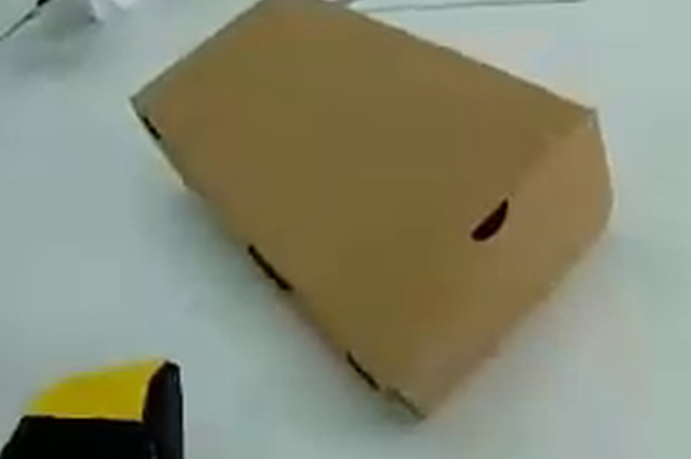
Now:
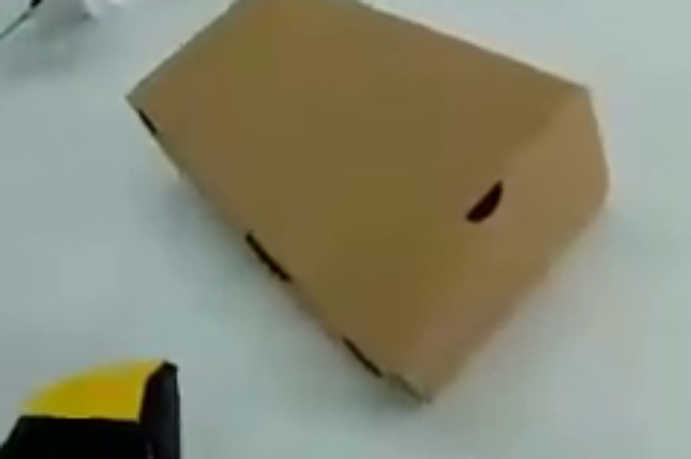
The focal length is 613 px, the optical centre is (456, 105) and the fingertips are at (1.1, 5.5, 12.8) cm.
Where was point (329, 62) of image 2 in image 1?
[335, 76]
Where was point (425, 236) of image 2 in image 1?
[429, 252]
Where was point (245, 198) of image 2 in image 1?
[248, 208]
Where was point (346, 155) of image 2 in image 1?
[352, 170]
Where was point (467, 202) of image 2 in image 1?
[473, 220]
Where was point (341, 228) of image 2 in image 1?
[345, 239]
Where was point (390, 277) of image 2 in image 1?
[394, 294]
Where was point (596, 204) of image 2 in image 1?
[601, 224]
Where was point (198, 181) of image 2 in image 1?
[202, 189]
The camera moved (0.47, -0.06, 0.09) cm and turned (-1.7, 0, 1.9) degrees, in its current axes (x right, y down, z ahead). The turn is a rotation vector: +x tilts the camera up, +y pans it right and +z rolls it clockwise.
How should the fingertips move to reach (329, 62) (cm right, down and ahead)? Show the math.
Same point in image 1: (335, 76)
Lens distortion: small
Without the rotation = (335, 76) rotated by (1.7, 0, -1.9) degrees = (334, 62)
Shift in x = 334 - 329 = 5 px, too small to triangulate
Depth: about 35.6 cm
Right of the camera = (x - centre x) * depth / focal length = (329 - 456) * 35.6 / 613 = -7.4 cm
Down from the camera = (y - centre y) * depth / focal length = (62 - 105) * 35.6 / 613 = -2.5 cm
Offset = (right, down, depth) - fingertips = (-7.4, -2.5, 35.6) - (1.1, 5.5, 12.8) = (-8.5, -8.0, 22.8) cm
Between the fingers? no
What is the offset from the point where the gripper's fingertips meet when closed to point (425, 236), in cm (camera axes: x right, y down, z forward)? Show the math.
Same point in image 1: (429, 252)
Lens distortion: small
Without the rotation = (429, 252) rotated by (1.7, 0, -1.9) degrees = (434, 234)
Shift in x = 434 - 425 = 9 px, too small to triangulate
Depth: about 24.5 cm
Right of the camera = (x - centre x) * depth / focal length = (425 - 456) * 24.5 / 613 = -1.2 cm
Down from the camera = (y - centre y) * depth / focal length = (236 - 105) * 24.5 / 613 = 5.2 cm
Offset = (right, down, depth) - fingertips = (-1.2, 5.2, 24.5) - (1.1, 5.5, 12.8) = (-2.3, -0.3, 11.7) cm
Between the fingers? no
